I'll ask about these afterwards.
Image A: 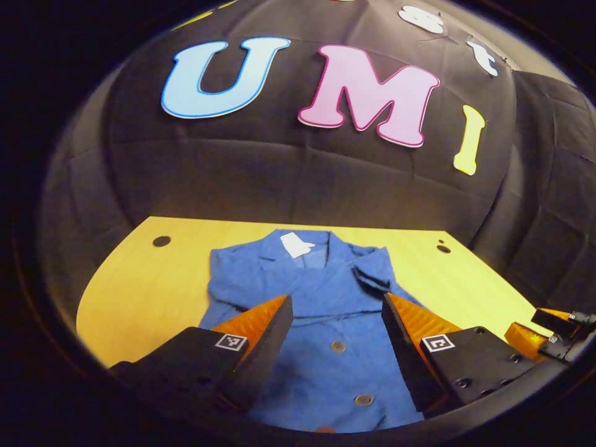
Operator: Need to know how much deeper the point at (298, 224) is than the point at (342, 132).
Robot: 0.140 m
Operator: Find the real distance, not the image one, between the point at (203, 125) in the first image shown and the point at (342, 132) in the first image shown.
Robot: 0.341 m
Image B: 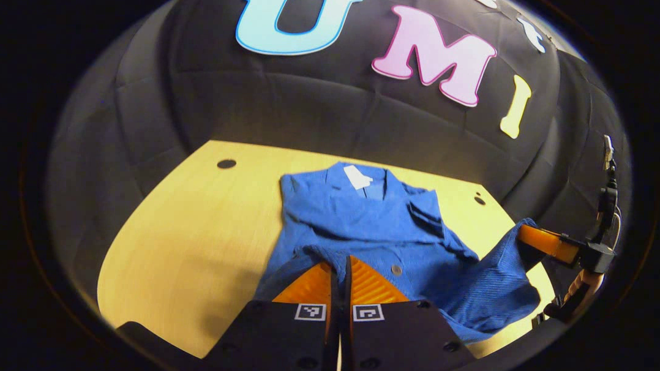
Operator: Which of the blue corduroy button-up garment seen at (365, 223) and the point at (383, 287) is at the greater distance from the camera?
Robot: The blue corduroy button-up garment seen at (365, 223)
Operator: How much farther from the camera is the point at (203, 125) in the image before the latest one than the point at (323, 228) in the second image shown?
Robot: 0.063 m
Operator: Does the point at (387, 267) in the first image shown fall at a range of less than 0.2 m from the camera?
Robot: No
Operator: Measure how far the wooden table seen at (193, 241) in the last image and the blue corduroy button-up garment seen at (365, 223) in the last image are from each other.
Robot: 0.317 m
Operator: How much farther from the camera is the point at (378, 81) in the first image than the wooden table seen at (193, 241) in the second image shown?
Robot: 0.082 m
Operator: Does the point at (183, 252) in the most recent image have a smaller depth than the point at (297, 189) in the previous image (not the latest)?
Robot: Yes
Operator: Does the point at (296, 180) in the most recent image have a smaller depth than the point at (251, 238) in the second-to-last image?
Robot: Yes
